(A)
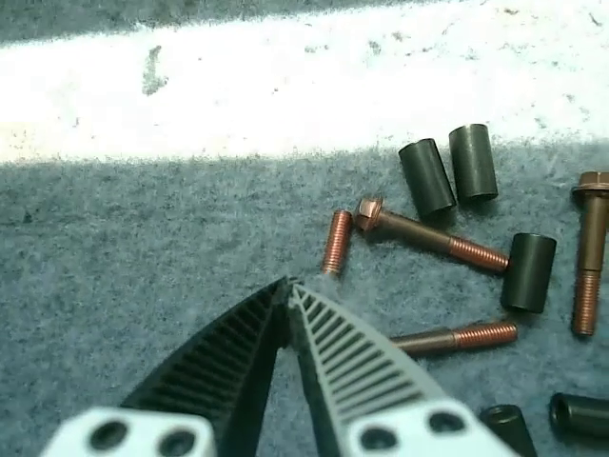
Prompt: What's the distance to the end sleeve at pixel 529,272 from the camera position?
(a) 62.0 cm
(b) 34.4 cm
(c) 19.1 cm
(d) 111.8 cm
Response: c

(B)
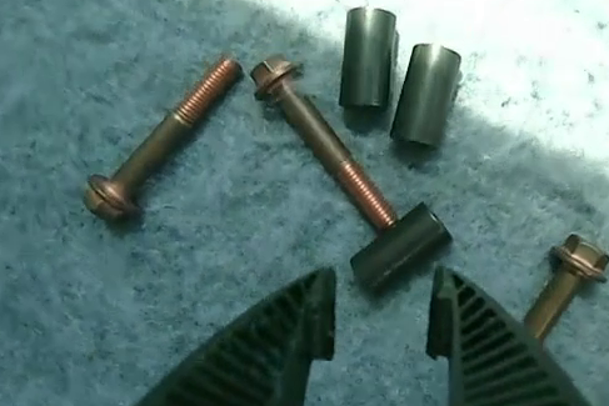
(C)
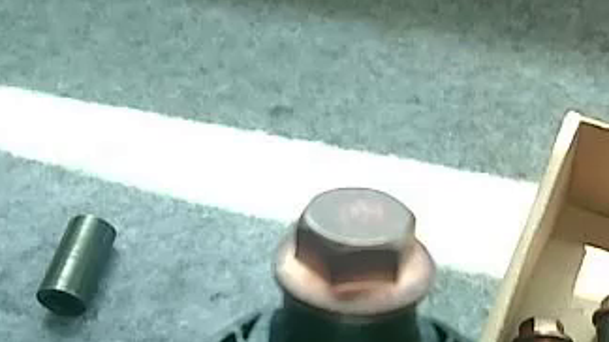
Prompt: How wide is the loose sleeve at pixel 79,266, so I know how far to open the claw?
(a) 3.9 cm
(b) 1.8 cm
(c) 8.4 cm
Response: b

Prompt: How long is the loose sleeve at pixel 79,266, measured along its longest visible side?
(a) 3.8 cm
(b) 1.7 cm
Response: a

